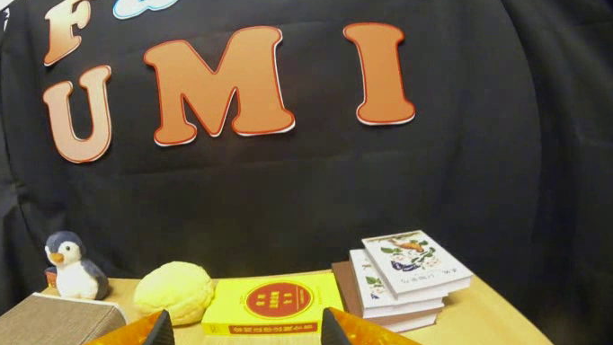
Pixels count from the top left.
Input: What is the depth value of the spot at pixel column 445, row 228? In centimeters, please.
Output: 79.3 centimeters.
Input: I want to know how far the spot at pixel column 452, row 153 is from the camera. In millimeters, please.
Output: 764 millimeters.
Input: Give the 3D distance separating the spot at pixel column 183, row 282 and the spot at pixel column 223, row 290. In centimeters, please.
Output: 10.6 centimeters.
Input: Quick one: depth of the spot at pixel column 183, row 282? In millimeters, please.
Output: 467 millimeters.
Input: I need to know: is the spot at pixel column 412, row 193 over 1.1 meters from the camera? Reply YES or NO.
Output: NO.
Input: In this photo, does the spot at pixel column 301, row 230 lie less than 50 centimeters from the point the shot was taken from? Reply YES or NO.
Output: NO.
